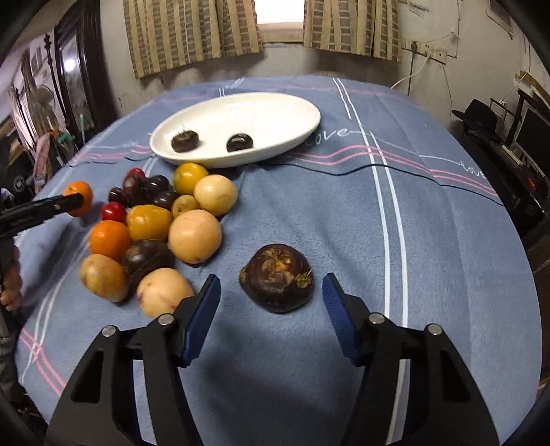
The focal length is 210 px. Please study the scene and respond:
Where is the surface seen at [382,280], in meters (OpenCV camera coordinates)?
(0.078, 0.040, 0.132)

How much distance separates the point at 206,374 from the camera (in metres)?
0.101

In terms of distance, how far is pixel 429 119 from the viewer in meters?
0.322

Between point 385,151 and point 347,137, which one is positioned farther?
point 347,137

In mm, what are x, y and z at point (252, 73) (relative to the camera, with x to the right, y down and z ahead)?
(-108, -831, 947)

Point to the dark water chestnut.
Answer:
(277,282)

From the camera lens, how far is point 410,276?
12.8cm

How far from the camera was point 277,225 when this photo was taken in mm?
170

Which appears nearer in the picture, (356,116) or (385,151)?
(385,151)

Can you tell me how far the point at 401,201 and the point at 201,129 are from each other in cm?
31.1

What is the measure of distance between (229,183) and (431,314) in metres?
0.193

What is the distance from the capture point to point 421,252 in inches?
5.33

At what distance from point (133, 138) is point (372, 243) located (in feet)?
1.545

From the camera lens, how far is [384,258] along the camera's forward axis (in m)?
0.142

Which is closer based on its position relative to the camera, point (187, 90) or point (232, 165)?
point (232, 165)

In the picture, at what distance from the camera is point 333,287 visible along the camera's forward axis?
10.0cm

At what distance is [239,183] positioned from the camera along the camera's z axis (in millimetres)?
211

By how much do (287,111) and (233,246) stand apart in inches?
10.40
